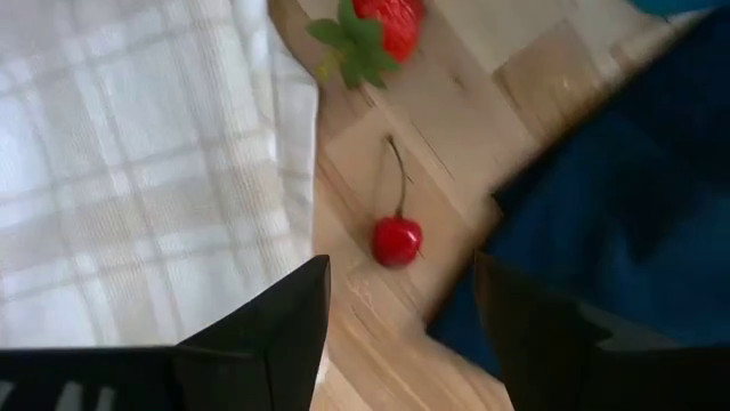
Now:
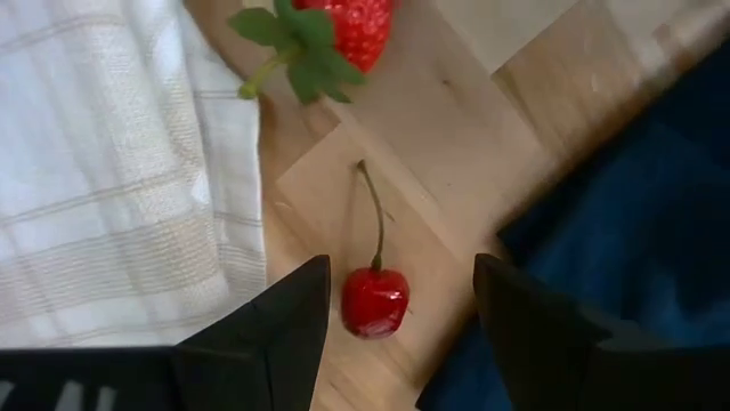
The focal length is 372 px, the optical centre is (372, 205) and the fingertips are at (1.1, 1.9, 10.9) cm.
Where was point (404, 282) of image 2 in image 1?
[419, 229]
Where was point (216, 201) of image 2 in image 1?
[280, 160]
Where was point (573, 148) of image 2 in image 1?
[550, 132]
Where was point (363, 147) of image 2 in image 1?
[392, 125]
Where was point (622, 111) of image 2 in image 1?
[587, 106]
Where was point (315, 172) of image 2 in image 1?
[354, 143]
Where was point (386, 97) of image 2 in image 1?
[411, 88]
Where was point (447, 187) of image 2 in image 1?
[455, 158]
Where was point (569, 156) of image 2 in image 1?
[547, 138]
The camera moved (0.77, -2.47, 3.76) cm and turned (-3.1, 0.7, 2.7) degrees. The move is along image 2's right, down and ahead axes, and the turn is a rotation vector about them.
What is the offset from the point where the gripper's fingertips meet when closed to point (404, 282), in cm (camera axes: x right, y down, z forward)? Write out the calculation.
Same point in image 1: (419, 229)
Lens distortion: small
Corrected for the turn = (419, 229) rotated by (3.1, -0.7, -2.7) degrees = (415, 207)
Parallax in y = 207 − 282 = -75 px
Pixels from centre = 207 − 205 = 2 px
Depth = (focal length × move down − pixels from centre × move ahead) / parallax = (372 × (-2.47) − 2 × 3.76) / (-75) = (-918.84 − 7.52) / (-75) = -926.36 / (-75) = 12.4 cm
Right of the camera = (x − centre x) × depth / focal length = (404 − 372) × 12.4 / 372 = 1.1 cm
Down from the camera = (y − centre y) × depth / focal length = (282 − 205) × 12.4 / 372 = 2.6 cm
Offset = (right, down, depth) − fingertips = (1.1, 2.6, 12.4) − (1.1, 1.9, 10.9) = (0.0, 0.7, 1.5) cm
Between the fingers? maybe
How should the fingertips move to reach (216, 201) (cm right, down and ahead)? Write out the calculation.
Same point in image 1: (280, 160)
Lens distortion: small
Corrected for the turn = (280, 160) rotated by (3.1, -0.7, -2.7) degrees = (272, 144)
Parallax in y = 144 − 201 = -57 px
Pixels from centre = 144 − 205 = -61 px
Depth = (focal length × move down − pixels from centre × move ahead) / parallax = (372 × (-2.47) − (-61) × 3.76) / (-57) = (-918.84 − (-229.36)) / (-57) = -689.48 / (-57) = 12.1 cm
Right of the camera = (x − centre x) × depth / focal length = (216 − 372) × 12.1 / 372 = -5.1 cm
Down from the camera = (y − centre y) × depth / focal length = (201 − 205) × 12.1 / 372 = -0.1 cm
Offset = (right, down, depth) − fingertips = (-5.1, -0.1, 12.1) − (1.1, 1.9, 10.9) = (-6.2, -2.0, 1.2) cm
Between the fingers? no
